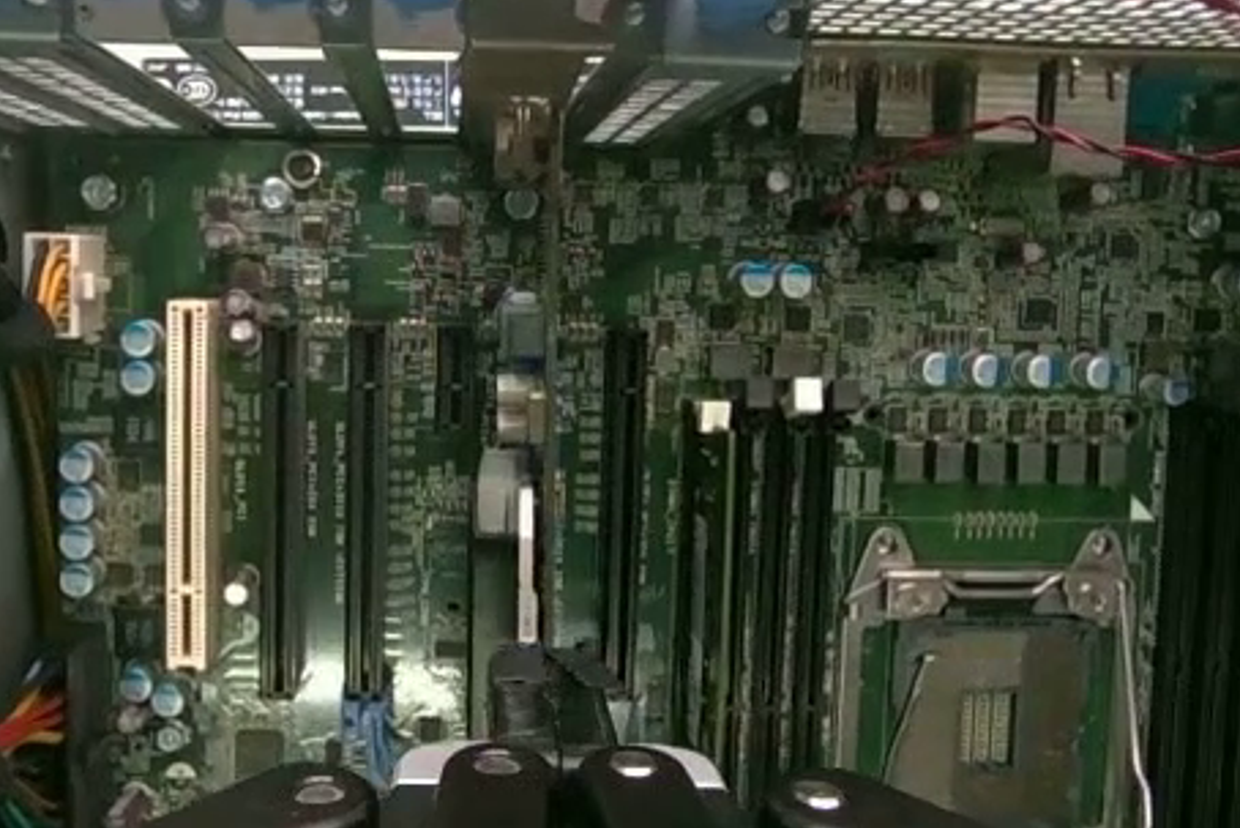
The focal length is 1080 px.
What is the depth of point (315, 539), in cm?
26.0
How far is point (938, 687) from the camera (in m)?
0.269
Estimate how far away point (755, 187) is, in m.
0.260
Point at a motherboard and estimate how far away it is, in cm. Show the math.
Pixel: (809, 424)
Edges: (62, 447), (1164, 497)
Size in the image = √((1164 − 62)² + (497 − 447)²) = 1103 px
Physical size ≈ 27.4 cm
Depth = focal length × physical size ÷ size in the image = 1080 × 27.4 ÷ 1103 = 26.8 cm
